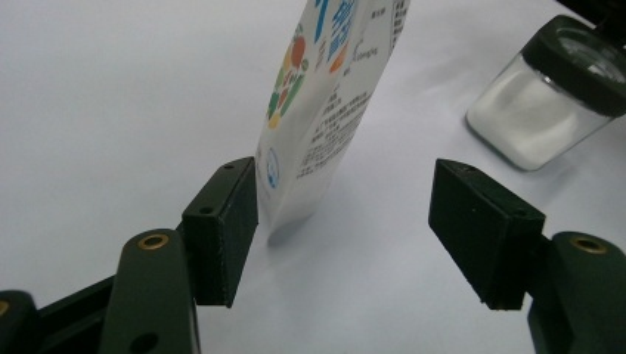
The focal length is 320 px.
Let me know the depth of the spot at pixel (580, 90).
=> About 19.4 cm from the camera.
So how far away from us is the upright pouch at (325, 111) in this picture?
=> The depth is 11.3 cm.
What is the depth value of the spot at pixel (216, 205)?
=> I'd estimate 7.5 cm.
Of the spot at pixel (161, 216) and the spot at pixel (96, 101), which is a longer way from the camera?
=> The spot at pixel (96, 101), it's more distant.
